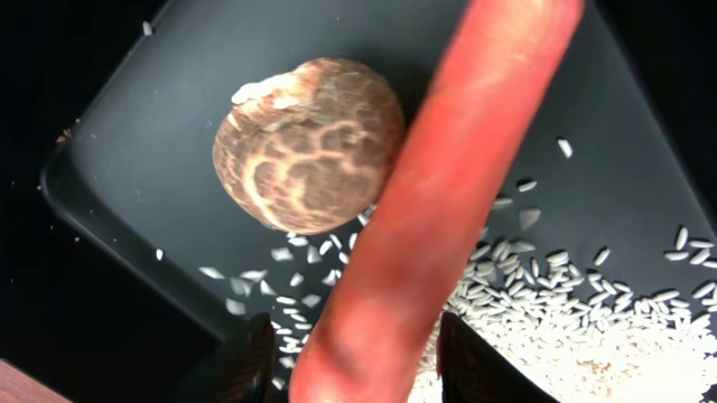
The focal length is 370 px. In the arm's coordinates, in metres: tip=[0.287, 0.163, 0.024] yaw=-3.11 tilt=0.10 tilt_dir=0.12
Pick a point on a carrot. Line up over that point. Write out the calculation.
Carrot: at (513, 57)
Going straight down, the gripper lands at: (356, 327)
Offset right in the picture ≈ 0.033 m
Offset up in the picture ≈ 0.066 m
Picture right, in the arm's axes = (cos(yaw), sin(yaw)) = (cos(-3.11), sin(-3.11)) = (-1.000, -0.032)
Picture up, in the arm's axes = (-sin(yaw), cos(yaw)) = (0.032, -1.000)
Move = offset right * picture right + offset up * picture up = 0.033 * (-1.000, -0.032) + 0.066 * (0.032, -1.000) = (-0.031, -0.067) m
Goal = tip + move = (0.287, 0.163) + (-0.031, -0.067) = (0.256, 0.096) m
Length of the move = sqrt((-0.031)^2 + (-0.067)^2) = 0.074 m
Lined up before moving (within 0.02 m)? 0.074 >= 0.02, so no
